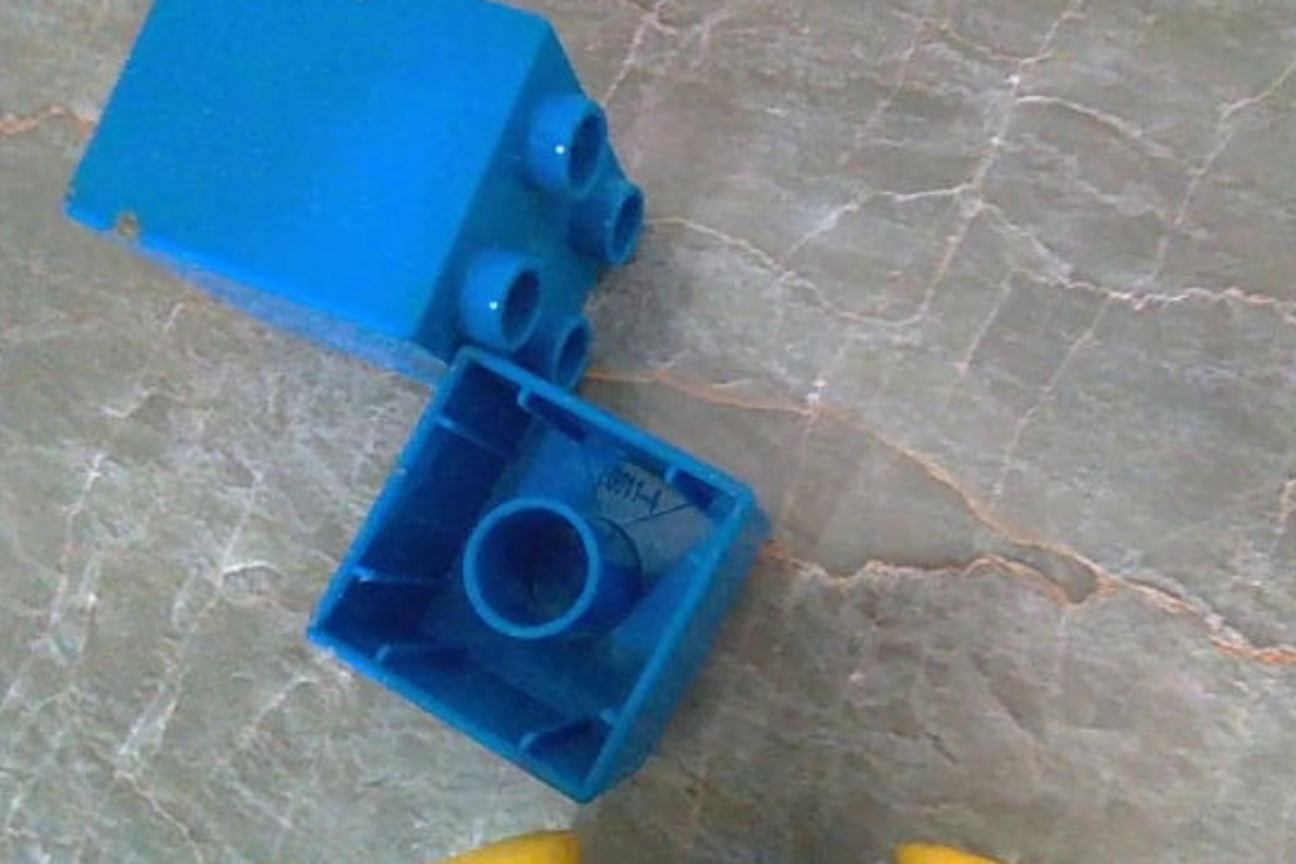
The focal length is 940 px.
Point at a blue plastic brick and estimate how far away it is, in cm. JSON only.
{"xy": [543, 574], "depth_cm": 9.9}
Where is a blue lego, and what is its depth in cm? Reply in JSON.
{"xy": [382, 166], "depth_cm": 8.3}
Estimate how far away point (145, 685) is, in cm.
11.4
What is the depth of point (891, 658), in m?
0.10
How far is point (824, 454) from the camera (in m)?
0.11
